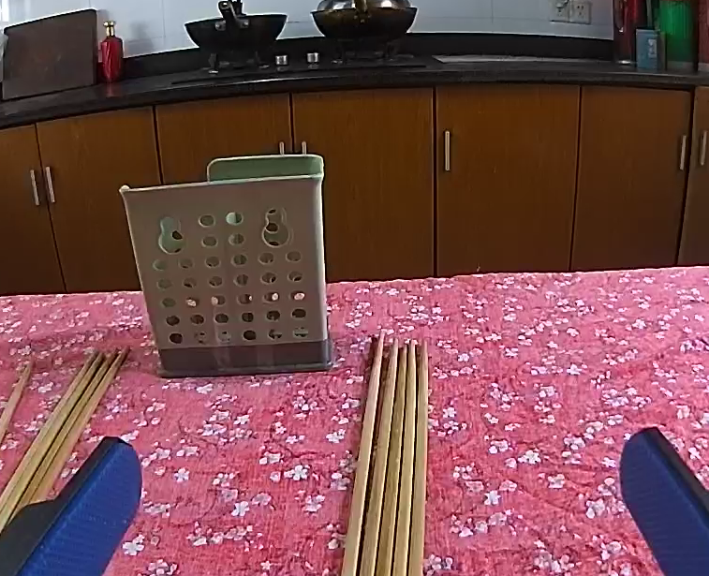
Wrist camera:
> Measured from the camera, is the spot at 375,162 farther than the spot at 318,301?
Yep.
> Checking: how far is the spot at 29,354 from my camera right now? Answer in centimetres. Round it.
44
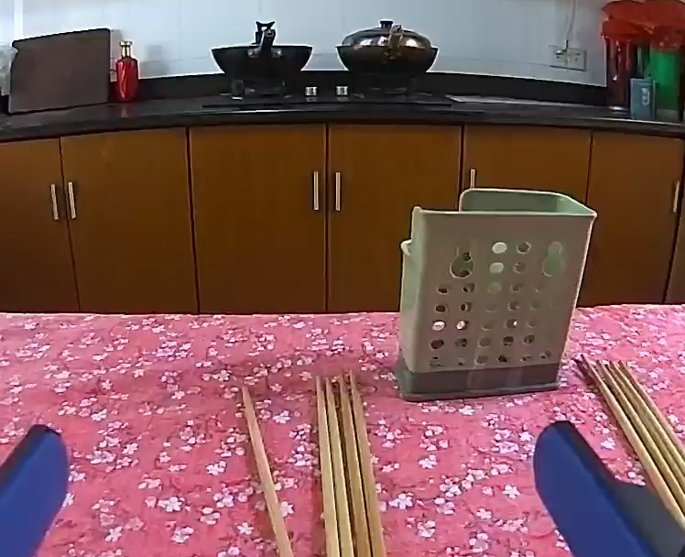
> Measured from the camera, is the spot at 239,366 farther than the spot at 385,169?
Nope.
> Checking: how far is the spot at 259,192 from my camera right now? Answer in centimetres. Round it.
155
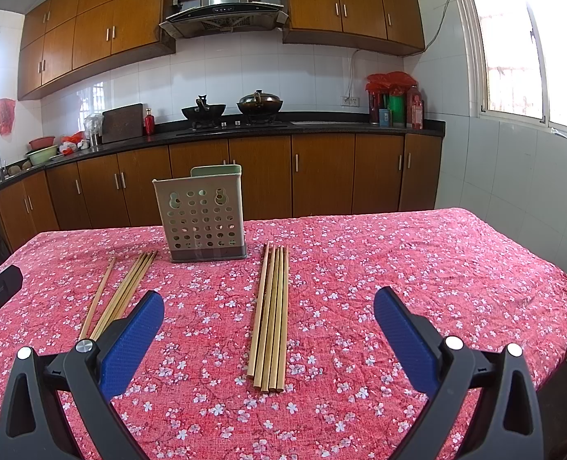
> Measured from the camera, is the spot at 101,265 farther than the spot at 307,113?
Nope.
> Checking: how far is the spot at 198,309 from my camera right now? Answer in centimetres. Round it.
30
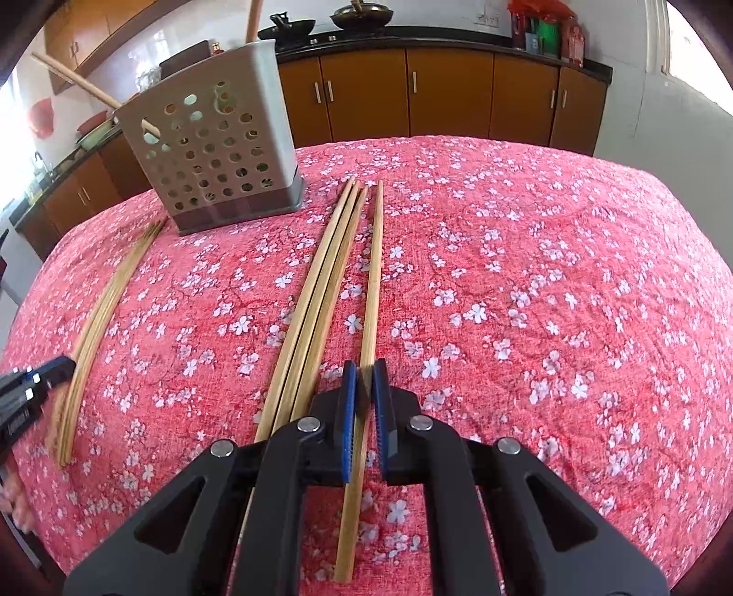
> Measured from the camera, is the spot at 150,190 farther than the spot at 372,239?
Yep.
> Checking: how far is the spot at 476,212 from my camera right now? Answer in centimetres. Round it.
20
